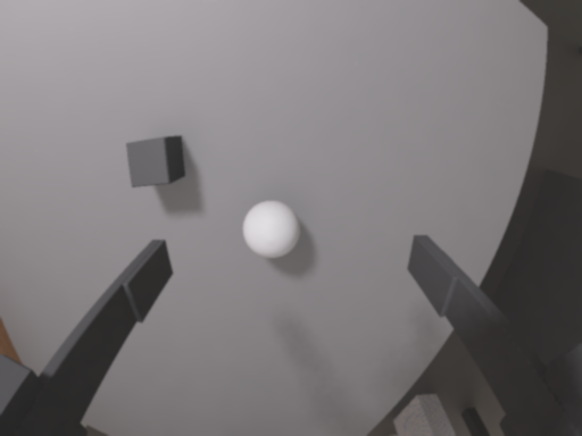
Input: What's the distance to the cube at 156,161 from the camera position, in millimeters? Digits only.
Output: 158
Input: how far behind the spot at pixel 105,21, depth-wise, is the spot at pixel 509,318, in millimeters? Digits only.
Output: 781
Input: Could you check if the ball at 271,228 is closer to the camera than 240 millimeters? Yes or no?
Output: yes
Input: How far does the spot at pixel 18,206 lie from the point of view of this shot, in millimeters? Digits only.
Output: 195
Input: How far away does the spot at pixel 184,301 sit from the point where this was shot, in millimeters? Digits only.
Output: 229
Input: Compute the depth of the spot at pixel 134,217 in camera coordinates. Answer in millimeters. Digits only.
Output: 203
